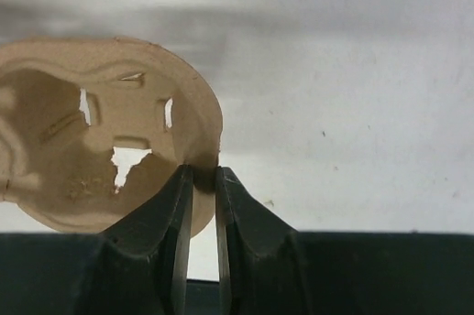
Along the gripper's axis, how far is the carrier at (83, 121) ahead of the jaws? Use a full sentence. Along where the gripper points, the separation between its tips and the carrier at (83, 121) is 3.9 cm.
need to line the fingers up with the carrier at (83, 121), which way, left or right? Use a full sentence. To line up with the carrier at (83, 121), the gripper must shift left.
